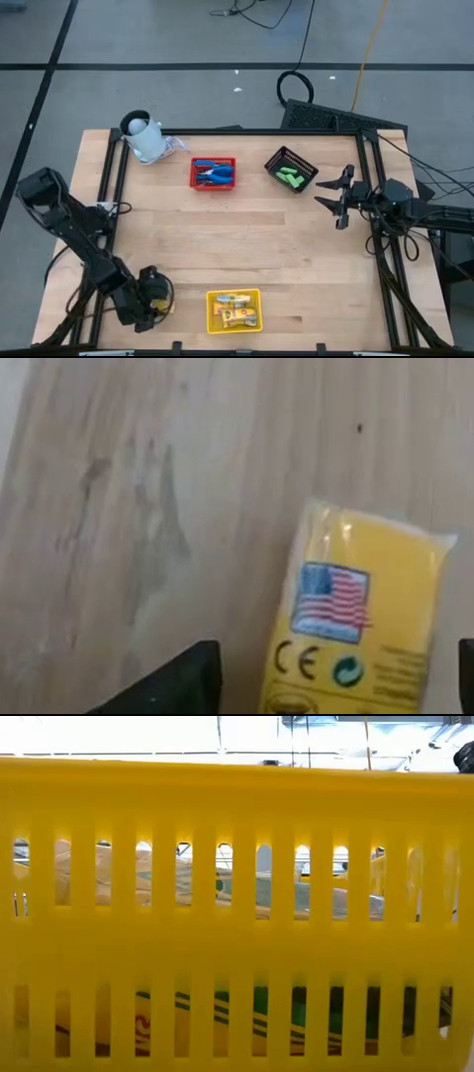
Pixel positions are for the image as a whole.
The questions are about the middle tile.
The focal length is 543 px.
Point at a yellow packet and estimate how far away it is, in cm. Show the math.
Position in the image: (361, 651)
Opposite edges: (263, 677), (421, 711)
Apparent size = sqrt((421 - 263)**2 + (711 - 677)**2) = 162 px
True size ~ 3.1 cm
Distance = focal length * true size / apparent size = 543 * 3.1 / 162 = 10.4 cm
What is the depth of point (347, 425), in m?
0.139
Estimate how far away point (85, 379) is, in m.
0.121
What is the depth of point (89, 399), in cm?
12.1
